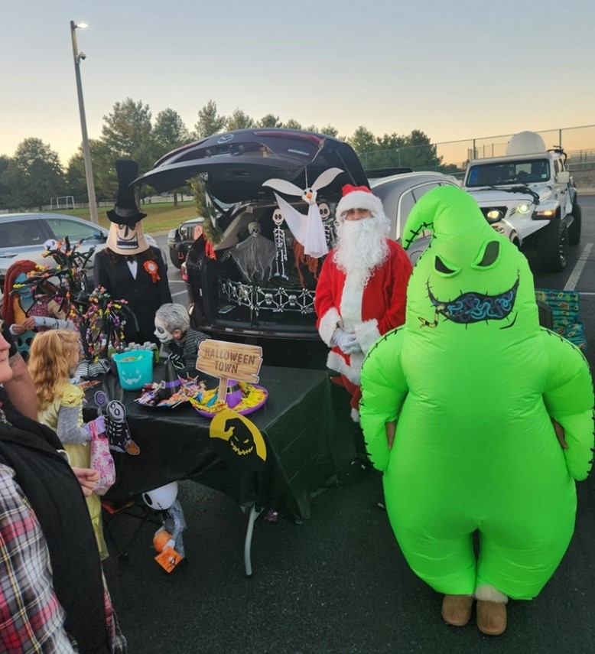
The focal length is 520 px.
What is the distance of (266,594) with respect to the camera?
234 cm

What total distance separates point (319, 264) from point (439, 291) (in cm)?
224

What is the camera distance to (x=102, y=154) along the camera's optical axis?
43500mm

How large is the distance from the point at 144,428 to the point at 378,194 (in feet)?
7.38

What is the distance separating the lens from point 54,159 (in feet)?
202

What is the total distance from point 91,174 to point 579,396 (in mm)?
16619

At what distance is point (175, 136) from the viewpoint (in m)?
53.9

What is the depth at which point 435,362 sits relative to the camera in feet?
6.12

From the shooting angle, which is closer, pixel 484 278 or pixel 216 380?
pixel 484 278

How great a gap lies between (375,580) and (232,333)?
6.79 ft

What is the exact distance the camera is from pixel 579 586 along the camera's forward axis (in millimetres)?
2264

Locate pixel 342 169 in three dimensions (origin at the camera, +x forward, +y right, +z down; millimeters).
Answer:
(3264, 283, -996)

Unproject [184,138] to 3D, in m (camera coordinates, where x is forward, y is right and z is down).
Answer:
(53.78, -11.76, -19.61)

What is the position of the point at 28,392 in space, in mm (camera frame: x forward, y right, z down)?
(1781, -928, 227)

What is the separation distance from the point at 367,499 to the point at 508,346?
156cm

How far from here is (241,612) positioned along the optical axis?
88.6 inches

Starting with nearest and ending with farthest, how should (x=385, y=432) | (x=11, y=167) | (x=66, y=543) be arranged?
(x=66, y=543)
(x=385, y=432)
(x=11, y=167)

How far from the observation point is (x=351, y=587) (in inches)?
92.3

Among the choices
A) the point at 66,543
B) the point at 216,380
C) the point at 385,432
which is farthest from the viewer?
the point at 216,380

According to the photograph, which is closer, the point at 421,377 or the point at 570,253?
the point at 421,377

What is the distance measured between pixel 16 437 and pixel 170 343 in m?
1.74

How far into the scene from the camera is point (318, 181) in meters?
3.43

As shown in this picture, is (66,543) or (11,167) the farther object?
(11,167)
